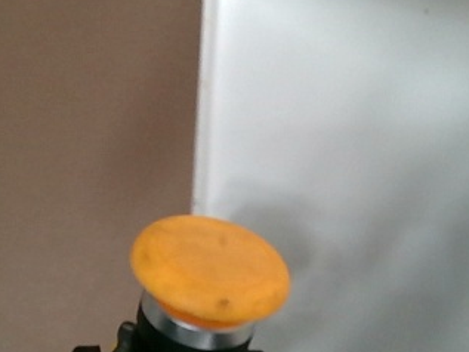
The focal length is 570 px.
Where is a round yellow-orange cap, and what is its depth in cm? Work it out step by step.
Position in the image: (213, 275)
Edges: (132, 248), (286, 296)
Span in the image = sqrt((286 - 132)^2 + (296 - 248)^2) = 161 px
Real span ≈ 4.0 cm
Distance from the camera = focal length * real span / span in the image = 570 * 4.0 / 161 = 14.2 cm
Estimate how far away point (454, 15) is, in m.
0.19
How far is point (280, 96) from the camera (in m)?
0.21
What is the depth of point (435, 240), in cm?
20.2
